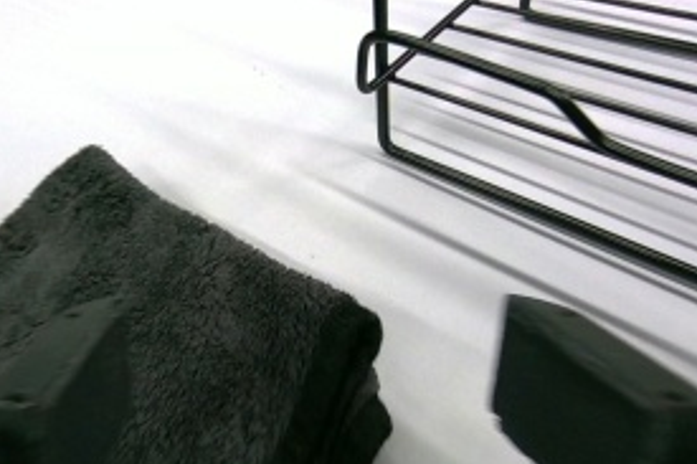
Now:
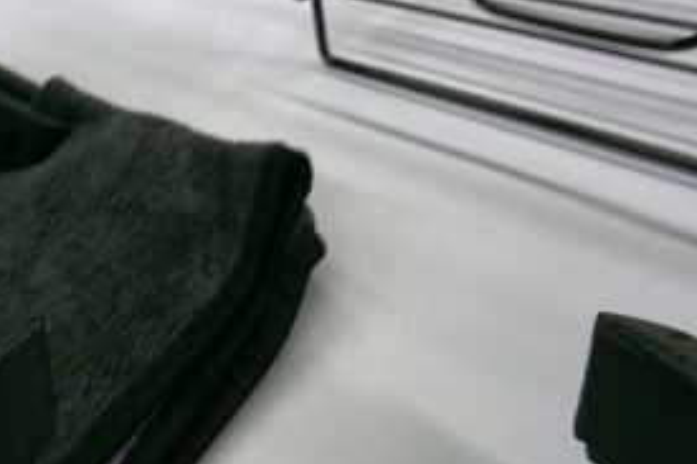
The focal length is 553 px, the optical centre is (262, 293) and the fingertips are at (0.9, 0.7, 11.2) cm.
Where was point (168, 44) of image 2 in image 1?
[209, 112]
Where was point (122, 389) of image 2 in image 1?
out of view
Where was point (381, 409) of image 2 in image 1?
out of view
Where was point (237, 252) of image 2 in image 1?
[286, 420]
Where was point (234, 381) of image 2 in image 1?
out of view
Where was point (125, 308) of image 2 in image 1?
out of view
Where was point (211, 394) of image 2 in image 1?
out of view
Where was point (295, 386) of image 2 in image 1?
out of view
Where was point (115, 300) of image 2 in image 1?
out of view
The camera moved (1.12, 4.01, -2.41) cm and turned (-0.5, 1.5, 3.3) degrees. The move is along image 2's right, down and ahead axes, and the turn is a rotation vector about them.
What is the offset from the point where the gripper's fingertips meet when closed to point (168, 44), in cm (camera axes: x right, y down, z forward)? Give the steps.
Match in image 1: (209, 112)
Lens distortion: small
With the camera's turn undone = (209, 112) rotated by (0.5, -1.5, -3.3) degrees = (184, 110)
Shift in y = 110 - 44 = 66 px
Pixels from centre = 110 - 293 = -183 px
Depth = (focal length · move down - pixels from centre · move ahead) / shift = (553 · 4.01 - (-183) · (-2.41)) / 66 = (2217.53 - 441.03) / 66 = 1776.5 / 66 = 26.9 cm
Right of the camera = (x - centre x) · depth / focal length = (168 - 262) · 26.9 / 553 = -4.6 cm
Down from the camera = (y - centre y) · depth / focal length = (44 - 293) · 26.9 / 553 = -12.1 cm
From the fingertips = (right, down, depth) - fingertips = (-4.6, -12.1, 26.9) - (0.9, 0.7, 11.2) = (-5.5, -12.8, 15.7) cm
If I closed now, would that point be between the fingertips? no
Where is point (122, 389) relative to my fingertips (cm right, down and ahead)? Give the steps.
Match in image 1: out of view, so can't triangulate
Depth ≈ 13.9 cm
Right of the camera = (x - centre x) · depth / focal length = (122 - 262) · 13.9 / 553 = -3.5 cm
Down from the camera = (y - centre y) · depth / focal length = (389 - 293) · 13.9 / 553 = 2.4 cm
From the fingertips = (right, down, depth) - fingertips = (-3.5, 2.4, 13.9) - (0.9, 0.7, 11.2) = (-4.4, 1.7, 2.7) cm
If I closed now, would that point be between the fingertips? no
